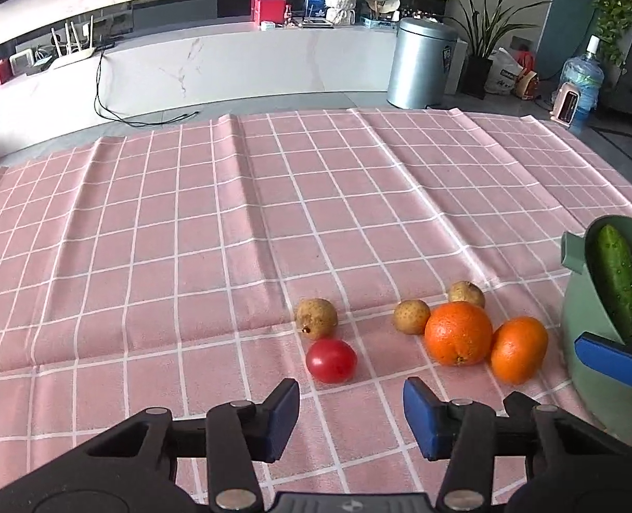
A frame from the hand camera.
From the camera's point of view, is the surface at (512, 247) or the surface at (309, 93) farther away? Probably the surface at (309, 93).
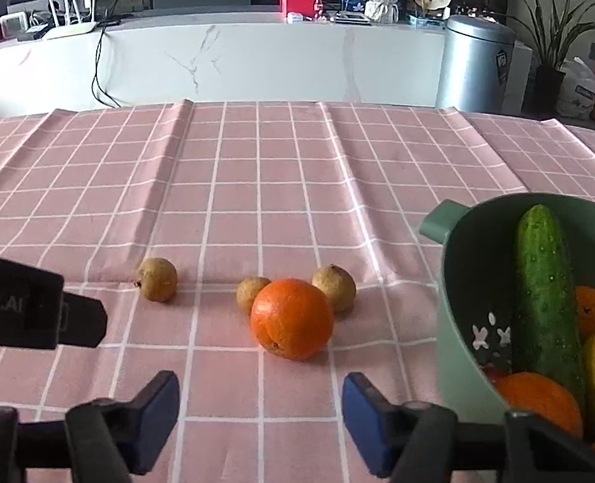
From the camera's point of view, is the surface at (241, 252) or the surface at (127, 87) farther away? Probably the surface at (127, 87).
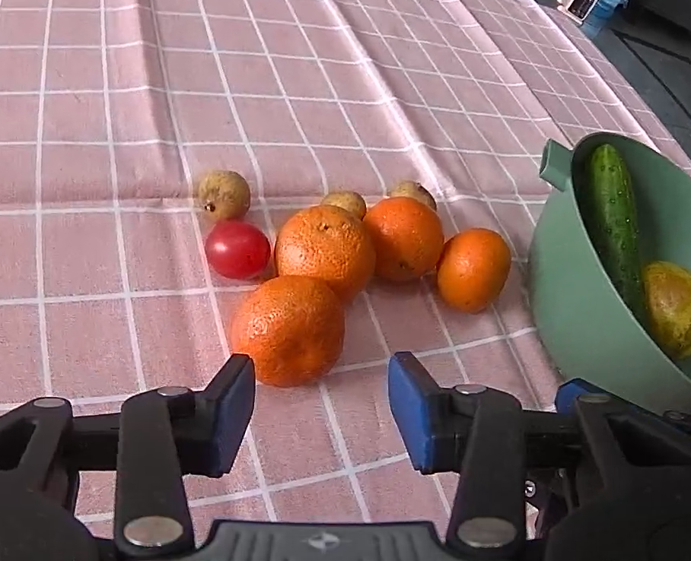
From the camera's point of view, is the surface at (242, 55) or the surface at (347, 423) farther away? Probably the surface at (242, 55).
